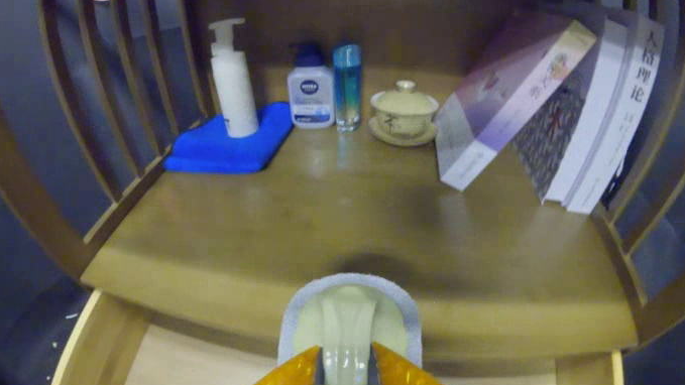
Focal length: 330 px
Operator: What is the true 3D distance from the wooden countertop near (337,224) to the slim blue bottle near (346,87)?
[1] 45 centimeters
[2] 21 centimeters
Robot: [2] 21 centimeters
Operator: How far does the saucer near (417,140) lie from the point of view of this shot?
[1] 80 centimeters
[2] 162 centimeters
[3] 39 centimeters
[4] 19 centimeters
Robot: [3] 39 centimeters
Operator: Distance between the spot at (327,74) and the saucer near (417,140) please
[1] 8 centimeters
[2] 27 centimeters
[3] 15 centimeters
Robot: [3] 15 centimeters
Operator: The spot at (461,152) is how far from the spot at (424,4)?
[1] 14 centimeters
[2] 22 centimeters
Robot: [2] 22 centimeters
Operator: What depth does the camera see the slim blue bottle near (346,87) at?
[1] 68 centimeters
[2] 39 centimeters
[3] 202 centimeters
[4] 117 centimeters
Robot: [2] 39 centimeters
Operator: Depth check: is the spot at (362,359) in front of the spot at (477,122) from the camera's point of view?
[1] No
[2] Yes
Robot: [2] Yes
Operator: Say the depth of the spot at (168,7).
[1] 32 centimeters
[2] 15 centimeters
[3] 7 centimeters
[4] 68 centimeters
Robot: [1] 32 centimeters
